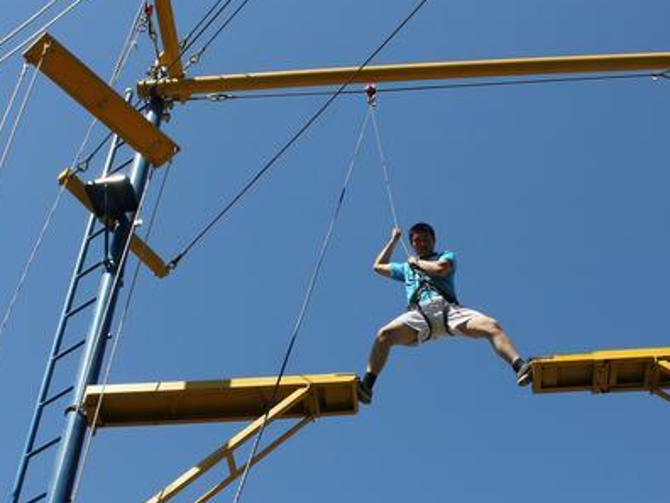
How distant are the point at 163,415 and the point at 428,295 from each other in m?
2.43

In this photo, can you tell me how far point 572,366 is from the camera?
7216 mm

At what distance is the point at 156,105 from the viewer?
10.1 metres

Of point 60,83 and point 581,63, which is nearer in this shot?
point 60,83

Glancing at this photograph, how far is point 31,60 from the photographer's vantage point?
762cm

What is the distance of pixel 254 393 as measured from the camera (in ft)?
24.4

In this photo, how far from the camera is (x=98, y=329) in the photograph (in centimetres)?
779

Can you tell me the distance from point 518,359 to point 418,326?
0.91 meters

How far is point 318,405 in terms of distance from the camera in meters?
7.46

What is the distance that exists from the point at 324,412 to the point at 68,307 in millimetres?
2415

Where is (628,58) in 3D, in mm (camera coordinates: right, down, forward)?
(3244, -2132, 9988)

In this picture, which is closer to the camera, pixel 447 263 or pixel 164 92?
pixel 447 263

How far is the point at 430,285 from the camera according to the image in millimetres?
8007

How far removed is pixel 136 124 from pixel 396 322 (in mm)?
2860

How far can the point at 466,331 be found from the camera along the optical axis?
7.76m

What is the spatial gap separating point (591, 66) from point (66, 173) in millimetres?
5651

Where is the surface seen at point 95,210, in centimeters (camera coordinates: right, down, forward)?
(-207, -34, 833)

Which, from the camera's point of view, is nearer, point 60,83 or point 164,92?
point 60,83

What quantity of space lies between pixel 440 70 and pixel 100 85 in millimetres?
3844

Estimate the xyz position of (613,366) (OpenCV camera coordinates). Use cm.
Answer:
(226, 94, 724)

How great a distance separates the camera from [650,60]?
1001 cm
